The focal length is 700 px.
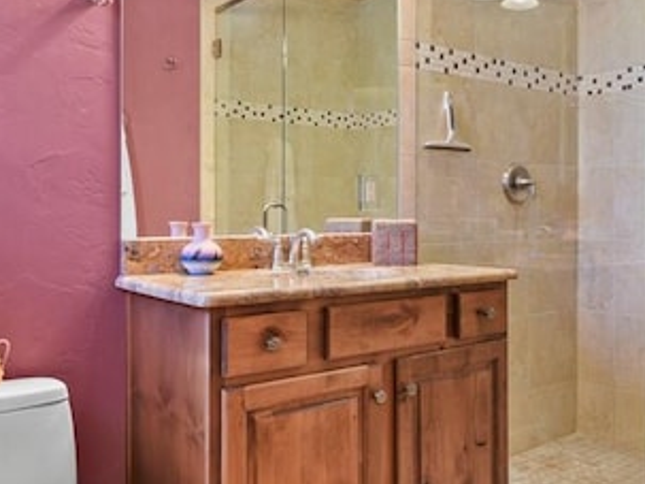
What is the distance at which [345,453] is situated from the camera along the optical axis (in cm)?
177

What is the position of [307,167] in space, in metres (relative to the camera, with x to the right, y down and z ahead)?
(-0.05, -0.25, 2.36)

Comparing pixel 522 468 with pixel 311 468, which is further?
pixel 522 468

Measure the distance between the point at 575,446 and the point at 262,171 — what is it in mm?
1783

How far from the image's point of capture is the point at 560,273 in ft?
9.78

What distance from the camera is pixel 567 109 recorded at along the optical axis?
9.74 feet

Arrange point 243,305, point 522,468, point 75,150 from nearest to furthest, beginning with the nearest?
point 243,305 < point 75,150 < point 522,468

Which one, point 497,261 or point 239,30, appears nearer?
point 239,30

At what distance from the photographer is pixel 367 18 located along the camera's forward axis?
247 cm

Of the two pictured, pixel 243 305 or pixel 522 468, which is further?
pixel 522 468

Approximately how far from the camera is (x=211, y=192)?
2.15 metres

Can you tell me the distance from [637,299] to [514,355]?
0.57 meters

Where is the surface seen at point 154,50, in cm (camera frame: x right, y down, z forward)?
(-48, -56, 204)

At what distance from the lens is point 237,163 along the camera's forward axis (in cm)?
221

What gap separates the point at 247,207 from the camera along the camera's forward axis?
224cm

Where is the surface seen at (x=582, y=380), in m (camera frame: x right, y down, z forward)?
(1.15, 0.61, 3.02)

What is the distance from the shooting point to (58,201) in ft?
6.24

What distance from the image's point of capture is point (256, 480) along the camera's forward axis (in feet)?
5.35

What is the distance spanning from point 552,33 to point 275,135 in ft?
4.57

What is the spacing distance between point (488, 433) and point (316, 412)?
25.5 inches

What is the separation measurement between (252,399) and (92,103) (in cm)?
93

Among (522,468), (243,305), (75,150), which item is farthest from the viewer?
(522,468)

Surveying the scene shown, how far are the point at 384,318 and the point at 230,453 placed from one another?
51 cm
